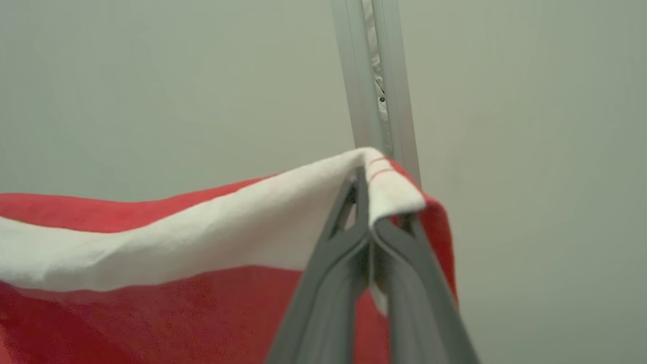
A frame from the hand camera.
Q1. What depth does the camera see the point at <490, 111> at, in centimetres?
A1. about 34.2 centimetres

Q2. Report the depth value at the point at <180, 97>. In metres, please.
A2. about 0.454 metres

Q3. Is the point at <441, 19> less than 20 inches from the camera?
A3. yes

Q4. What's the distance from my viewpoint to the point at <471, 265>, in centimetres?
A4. about 38.1 centimetres

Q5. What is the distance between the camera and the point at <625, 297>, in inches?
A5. about 13.1 inches

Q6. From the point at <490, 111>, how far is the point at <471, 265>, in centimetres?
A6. about 14.9 centimetres

